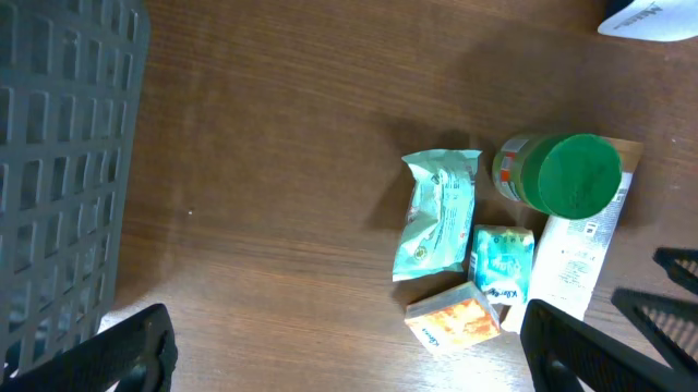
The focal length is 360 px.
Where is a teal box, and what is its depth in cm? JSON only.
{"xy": [503, 244], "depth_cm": 33.0}
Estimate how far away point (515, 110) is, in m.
0.338
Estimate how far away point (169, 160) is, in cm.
33.2
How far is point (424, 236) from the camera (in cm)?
31.1
